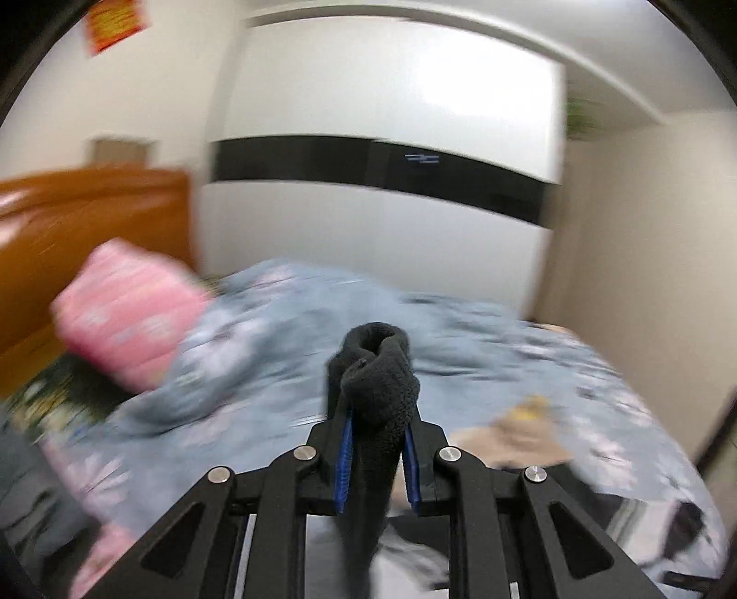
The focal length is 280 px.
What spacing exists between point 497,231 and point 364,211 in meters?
0.743

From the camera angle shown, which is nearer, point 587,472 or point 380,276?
point 587,472

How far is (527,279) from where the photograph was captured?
147.7cm

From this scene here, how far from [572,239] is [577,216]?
9.75 inches

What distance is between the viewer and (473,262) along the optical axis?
1.480m

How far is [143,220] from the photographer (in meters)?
0.849

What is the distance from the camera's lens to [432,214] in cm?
140.7

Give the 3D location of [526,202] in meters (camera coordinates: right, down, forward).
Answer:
(0.871, -0.672, 1.312)

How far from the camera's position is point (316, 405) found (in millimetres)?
502

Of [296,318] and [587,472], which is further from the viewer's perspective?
[296,318]

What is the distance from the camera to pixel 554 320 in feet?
8.631

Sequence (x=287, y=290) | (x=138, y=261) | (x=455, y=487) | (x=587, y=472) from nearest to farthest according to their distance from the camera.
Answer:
(x=455, y=487) → (x=587, y=472) → (x=138, y=261) → (x=287, y=290)

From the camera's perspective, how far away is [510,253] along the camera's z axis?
1434 mm

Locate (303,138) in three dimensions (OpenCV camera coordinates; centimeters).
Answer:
(-37.7, -101.8, 129.3)

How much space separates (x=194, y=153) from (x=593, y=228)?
10.455 feet

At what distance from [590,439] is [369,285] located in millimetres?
725

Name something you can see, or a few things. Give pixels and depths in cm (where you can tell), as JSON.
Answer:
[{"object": "pink pillow", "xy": [129, 314], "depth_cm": 38.8}, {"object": "black band", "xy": [338, 161]}, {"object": "wooden headboard", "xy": [92, 217]}]

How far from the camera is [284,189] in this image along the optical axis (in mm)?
1413
